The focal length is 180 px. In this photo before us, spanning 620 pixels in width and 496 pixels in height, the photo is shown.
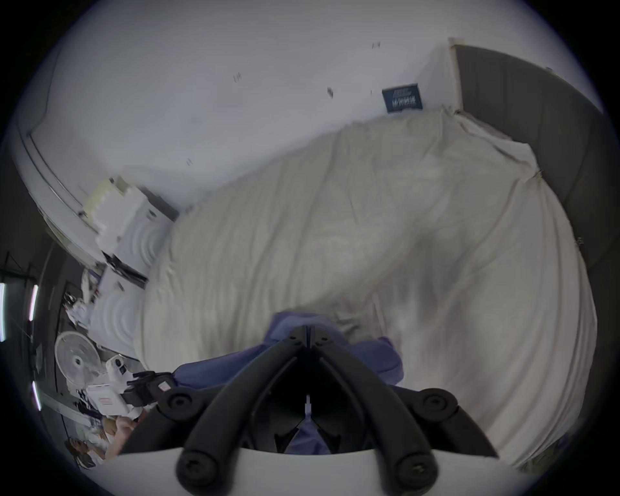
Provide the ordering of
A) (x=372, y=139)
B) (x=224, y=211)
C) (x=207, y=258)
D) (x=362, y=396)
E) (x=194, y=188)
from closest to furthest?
(x=362, y=396) < (x=372, y=139) < (x=207, y=258) < (x=224, y=211) < (x=194, y=188)

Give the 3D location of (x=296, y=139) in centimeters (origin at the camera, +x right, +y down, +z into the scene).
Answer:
(-7.3, -56.8, 84.9)

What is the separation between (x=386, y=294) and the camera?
298 mm

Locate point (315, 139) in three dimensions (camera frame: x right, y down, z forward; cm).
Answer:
(2.4, -51.7, 77.1)

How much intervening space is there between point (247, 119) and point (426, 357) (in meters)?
1.117

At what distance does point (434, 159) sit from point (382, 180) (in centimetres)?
16.2

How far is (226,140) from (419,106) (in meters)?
1.035

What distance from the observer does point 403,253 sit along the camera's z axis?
1.037 ft

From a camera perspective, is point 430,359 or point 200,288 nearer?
point 430,359

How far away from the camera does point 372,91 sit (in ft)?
1.930

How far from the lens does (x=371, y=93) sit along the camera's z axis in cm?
59.9

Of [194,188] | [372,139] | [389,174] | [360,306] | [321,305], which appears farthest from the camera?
[194,188]

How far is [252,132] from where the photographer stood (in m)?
0.826

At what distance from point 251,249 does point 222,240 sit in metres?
0.201

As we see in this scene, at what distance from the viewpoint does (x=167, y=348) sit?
510mm

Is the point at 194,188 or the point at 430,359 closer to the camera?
the point at 430,359

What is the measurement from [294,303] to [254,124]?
0.898 metres

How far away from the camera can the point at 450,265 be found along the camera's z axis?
0.842 ft

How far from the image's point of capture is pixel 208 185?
1.156 metres

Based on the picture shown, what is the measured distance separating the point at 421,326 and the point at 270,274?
35.2 centimetres

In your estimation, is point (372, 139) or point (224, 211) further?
point (224, 211)

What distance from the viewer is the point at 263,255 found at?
492mm

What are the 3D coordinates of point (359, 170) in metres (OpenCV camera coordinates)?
(0.145, -0.226, 0.493)
